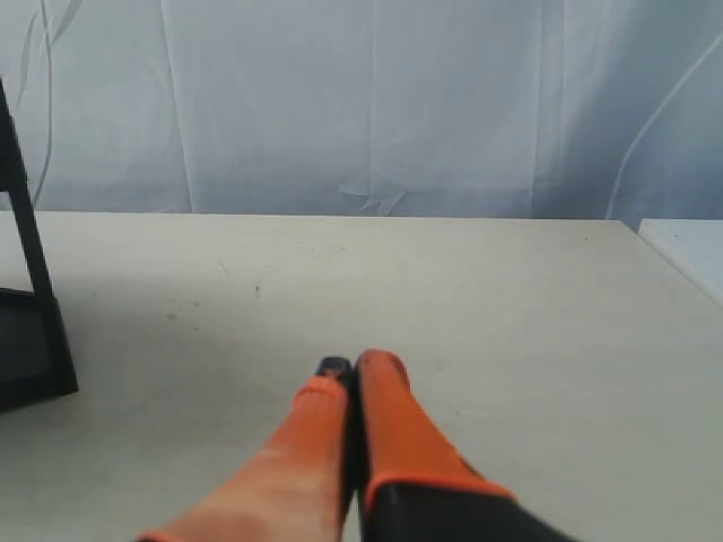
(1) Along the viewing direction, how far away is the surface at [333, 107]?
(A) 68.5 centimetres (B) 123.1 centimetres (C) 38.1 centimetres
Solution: (A) 68.5 centimetres
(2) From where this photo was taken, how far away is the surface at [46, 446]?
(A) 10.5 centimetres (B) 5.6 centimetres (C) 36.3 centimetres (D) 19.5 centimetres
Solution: (C) 36.3 centimetres
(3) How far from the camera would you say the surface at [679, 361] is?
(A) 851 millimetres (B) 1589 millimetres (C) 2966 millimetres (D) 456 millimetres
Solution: (D) 456 millimetres
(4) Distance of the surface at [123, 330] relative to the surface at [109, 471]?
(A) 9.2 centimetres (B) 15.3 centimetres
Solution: (B) 15.3 centimetres
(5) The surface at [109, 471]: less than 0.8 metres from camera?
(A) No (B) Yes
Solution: (B) Yes
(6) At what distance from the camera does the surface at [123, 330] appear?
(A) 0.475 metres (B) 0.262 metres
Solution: (A) 0.475 metres
